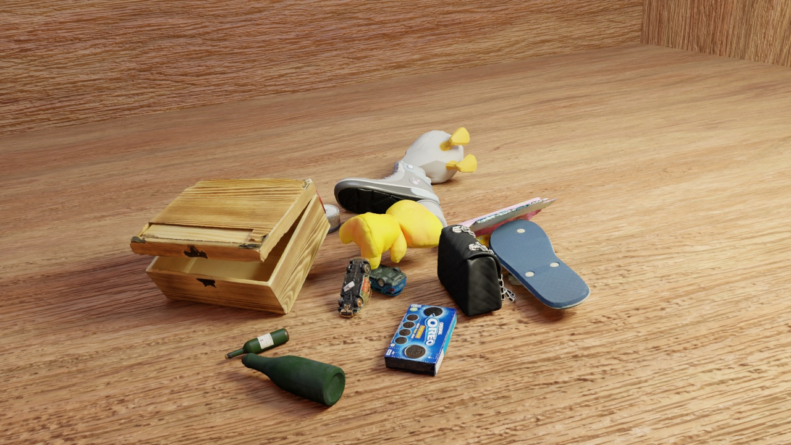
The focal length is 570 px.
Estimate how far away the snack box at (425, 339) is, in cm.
90.5
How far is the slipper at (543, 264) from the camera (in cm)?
104.0
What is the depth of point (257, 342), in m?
0.918
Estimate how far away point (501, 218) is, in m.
1.154
